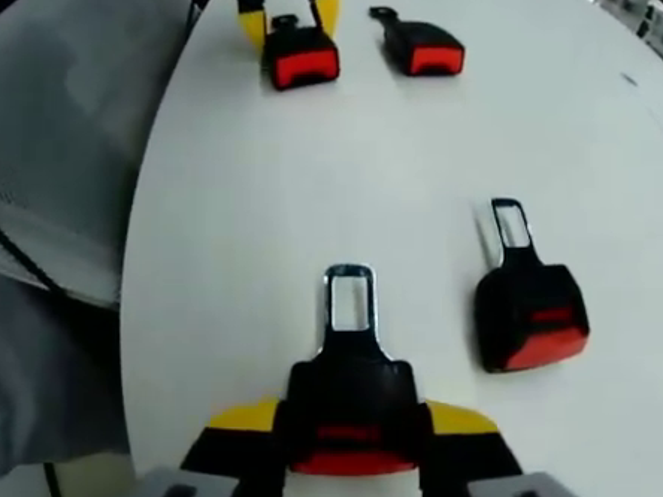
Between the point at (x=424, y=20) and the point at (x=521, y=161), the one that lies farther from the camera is the point at (x=424, y=20).
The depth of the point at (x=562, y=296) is 0.11 metres.
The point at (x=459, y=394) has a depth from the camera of 0.12 metres.
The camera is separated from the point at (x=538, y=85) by 0.22 metres.
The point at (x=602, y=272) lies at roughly 0.14 metres from the camera.
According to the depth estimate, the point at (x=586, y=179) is 0.17 metres from the camera.
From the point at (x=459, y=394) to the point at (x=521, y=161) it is 0.15 metres.
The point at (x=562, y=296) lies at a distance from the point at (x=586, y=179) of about 0.13 metres.
